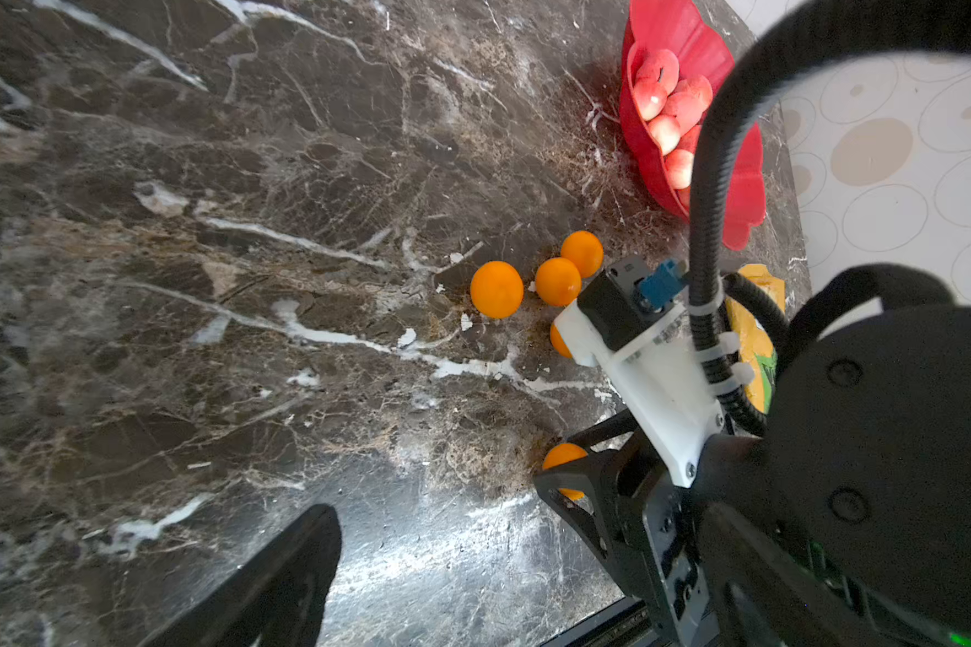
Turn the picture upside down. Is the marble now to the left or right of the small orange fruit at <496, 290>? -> Right.
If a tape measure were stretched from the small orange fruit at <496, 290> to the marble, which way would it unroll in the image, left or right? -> Left.
